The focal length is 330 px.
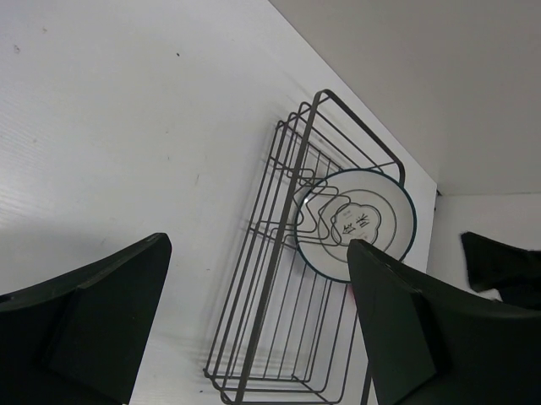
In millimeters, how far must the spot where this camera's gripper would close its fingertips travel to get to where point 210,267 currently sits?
297

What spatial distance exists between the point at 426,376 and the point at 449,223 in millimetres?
1027

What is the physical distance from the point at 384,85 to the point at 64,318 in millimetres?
658

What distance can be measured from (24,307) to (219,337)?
0.40m

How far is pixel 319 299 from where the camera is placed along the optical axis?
576 mm

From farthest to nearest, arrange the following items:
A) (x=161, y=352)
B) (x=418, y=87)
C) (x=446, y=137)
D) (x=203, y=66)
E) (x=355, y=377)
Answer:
(x=446, y=137)
(x=355, y=377)
(x=418, y=87)
(x=203, y=66)
(x=161, y=352)

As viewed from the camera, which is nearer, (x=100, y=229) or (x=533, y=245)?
(x=100, y=229)

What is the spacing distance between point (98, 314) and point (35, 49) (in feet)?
1.07

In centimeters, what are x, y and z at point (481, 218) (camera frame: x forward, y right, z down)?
(92.1, 59.0, 3.8)

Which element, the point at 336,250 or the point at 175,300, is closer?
the point at 175,300

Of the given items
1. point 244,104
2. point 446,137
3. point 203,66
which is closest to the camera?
point 203,66

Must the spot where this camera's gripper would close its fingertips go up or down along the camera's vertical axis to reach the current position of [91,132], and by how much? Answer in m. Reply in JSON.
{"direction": "up", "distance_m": 0.091}

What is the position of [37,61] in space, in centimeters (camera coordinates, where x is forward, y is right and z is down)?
(30.7, -21.8, -13.5)

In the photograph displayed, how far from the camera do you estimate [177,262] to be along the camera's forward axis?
15.76 inches

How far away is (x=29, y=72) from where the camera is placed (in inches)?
11.92

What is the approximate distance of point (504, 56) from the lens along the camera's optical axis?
49.5 cm

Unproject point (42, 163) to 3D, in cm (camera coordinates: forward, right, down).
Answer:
(30.9, -21.4, -4.0)

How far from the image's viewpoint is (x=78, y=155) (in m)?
0.33

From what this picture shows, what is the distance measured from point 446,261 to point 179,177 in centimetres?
83.7

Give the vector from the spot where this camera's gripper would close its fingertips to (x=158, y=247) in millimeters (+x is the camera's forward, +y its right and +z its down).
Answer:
(-12, -40, 1)

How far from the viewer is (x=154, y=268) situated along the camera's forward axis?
0.13m

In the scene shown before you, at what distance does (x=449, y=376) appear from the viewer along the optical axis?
6.7cm

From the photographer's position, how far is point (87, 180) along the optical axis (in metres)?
0.33

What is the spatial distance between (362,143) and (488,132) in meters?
0.26

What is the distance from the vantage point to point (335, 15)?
1.660 ft

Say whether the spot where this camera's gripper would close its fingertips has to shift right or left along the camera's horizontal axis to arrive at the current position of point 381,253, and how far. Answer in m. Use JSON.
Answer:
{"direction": "right", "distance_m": 0.046}

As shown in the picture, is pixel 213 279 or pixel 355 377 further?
pixel 355 377
